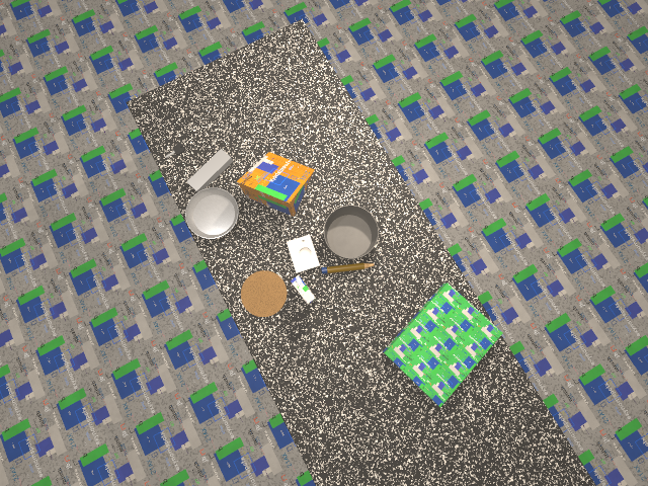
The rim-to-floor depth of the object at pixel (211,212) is 1.7 centimetres.
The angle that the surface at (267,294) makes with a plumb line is 90 degrees.
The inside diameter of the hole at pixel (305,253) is 2.8 centimetres.
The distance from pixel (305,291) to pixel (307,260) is 9.9 centimetres.
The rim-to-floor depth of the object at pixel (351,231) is 5.1 centimetres.
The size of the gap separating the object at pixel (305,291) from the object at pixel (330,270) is 4.5 centimetres.
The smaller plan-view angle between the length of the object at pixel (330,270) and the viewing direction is 83 degrees.
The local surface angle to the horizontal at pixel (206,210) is 0 degrees.
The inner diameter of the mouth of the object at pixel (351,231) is 11.8 centimetres.
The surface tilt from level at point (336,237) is 0 degrees.
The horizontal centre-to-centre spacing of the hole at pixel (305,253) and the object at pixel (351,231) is 11.1 centimetres.
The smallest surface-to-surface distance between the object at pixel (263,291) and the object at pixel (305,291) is 1.8 centimetres.
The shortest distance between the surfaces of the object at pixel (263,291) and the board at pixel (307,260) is 3.3 centimetres.
